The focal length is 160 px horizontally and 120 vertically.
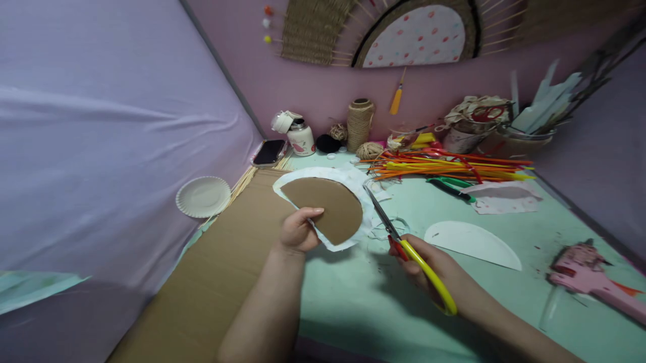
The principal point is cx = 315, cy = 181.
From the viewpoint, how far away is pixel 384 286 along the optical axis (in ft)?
0.881

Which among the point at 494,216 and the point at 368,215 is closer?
the point at 368,215

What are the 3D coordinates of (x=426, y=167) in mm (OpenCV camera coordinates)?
(282, -47, 402)

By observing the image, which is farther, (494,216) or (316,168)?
(494,216)

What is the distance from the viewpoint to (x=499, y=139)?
35.9 centimetres

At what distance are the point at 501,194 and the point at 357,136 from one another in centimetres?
37.6

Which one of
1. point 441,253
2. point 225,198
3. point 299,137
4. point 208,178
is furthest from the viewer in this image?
point 299,137

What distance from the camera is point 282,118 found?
45.4cm

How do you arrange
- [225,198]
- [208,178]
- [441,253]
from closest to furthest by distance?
1. [441,253]
2. [208,178]
3. [225,198]

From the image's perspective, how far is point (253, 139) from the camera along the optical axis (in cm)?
56.1

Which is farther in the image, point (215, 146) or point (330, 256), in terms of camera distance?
point (215, 146)

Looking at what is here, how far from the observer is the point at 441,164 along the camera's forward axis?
15.48 inches

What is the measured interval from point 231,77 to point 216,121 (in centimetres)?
17.0

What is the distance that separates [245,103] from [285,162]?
0.266m

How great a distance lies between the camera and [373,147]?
45.6 centimetres

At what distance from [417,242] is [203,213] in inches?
17.74

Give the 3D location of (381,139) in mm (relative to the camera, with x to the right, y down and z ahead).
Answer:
(216, -181, 522)

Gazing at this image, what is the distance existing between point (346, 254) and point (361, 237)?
0.118m

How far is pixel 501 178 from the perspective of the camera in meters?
0.371

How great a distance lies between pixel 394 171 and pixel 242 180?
455 mm

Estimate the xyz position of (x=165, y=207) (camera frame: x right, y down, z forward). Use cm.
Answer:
(-30.2, 7.0, 32.2)

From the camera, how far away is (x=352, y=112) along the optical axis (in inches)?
16.22

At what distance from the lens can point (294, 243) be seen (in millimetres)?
234
